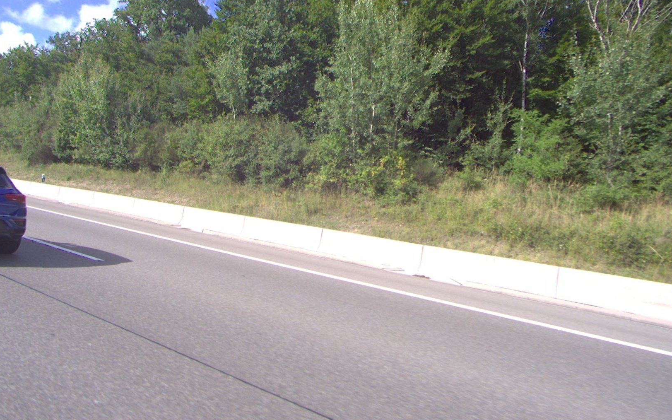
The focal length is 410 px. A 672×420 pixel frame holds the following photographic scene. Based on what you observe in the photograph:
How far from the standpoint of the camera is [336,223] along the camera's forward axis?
60.4ft

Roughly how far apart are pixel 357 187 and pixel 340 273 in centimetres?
1026

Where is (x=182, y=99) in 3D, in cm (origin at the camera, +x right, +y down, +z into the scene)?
(-1684, -1163, 4394)

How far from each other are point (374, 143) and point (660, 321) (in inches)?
479

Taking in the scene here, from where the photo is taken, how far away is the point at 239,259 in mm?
10240

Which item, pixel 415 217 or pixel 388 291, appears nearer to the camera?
pixel 388 291

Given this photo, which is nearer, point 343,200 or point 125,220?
point 125,220

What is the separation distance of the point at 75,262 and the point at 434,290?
24.1 feet

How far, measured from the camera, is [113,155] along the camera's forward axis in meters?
29.1

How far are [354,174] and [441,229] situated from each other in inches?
221

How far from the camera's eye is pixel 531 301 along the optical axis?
9.88 meters

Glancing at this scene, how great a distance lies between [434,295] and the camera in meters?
9.04

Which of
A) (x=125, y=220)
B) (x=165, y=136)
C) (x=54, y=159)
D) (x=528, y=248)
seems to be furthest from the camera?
(x=54, y=159)

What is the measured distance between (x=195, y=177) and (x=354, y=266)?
56.4 feet

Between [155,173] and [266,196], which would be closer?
[266,196]

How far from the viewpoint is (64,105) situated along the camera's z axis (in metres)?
30.9

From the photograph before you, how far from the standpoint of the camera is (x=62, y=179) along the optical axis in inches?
1212

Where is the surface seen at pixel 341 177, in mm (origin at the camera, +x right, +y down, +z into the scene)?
(260, -1528, 19973)

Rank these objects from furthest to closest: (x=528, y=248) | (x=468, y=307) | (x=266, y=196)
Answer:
(x=266, y=196) → (x=528, y=248) → (x=468, y=307)

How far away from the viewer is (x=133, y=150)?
2808cm

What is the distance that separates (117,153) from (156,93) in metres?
21.5

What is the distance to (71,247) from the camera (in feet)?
28.2

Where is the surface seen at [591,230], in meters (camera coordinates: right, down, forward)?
(8.70, 0.69, 14.44)
